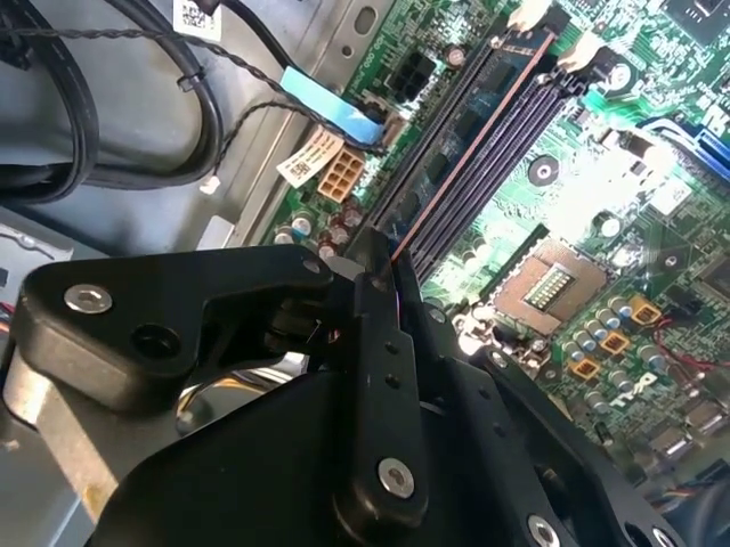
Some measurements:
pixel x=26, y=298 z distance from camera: 0.064 m.
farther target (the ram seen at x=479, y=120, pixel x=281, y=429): The ram seen at x=479, y=120.
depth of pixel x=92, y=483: 0.060 m.
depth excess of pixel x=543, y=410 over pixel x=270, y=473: 0.039 m.
